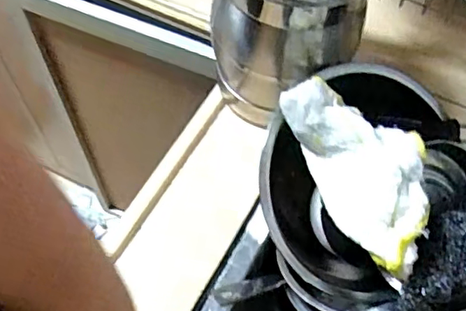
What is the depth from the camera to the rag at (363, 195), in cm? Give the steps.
Opposite edges: (303, 80), (400, 289)
True size parallel to the image plane ≈ 18.7 cm
Apparent size = √((400 - 303)² + (289 - 80)²) = 230 px
Focal length ≈ 530 px
Depth = focal length · true size / apparent size = 530 · 18.7 / 230 = 43.1 cm
